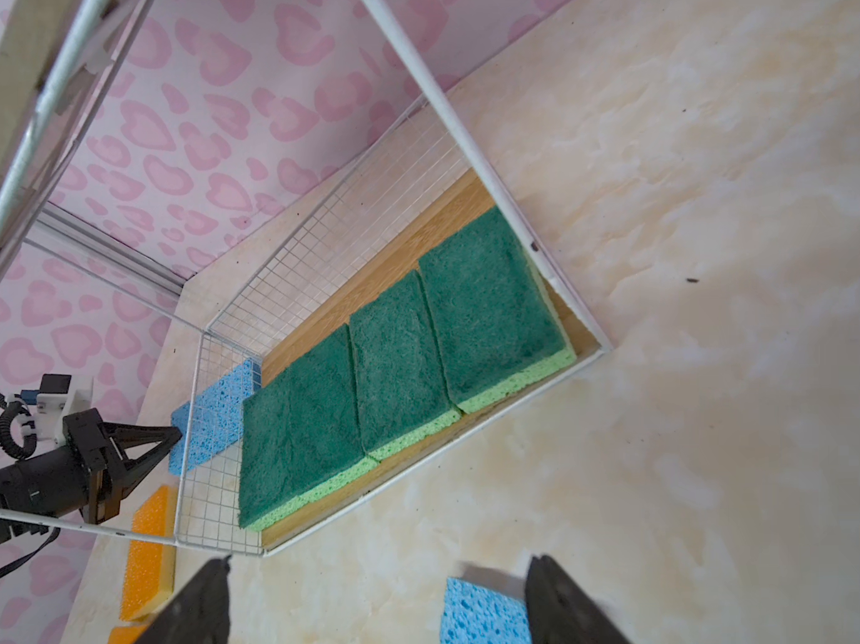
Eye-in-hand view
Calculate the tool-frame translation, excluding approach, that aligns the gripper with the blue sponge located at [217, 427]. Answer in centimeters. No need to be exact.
Go 17 centimeters left and 20 centimeters down.
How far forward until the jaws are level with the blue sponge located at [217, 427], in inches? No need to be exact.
12 inches.
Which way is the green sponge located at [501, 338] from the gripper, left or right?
Right.
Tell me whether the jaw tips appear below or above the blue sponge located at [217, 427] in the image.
In the image, the jaw tips are below the blue sponge located at [217, 427].
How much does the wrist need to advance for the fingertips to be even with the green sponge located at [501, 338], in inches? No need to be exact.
About 6 inches, forward only.
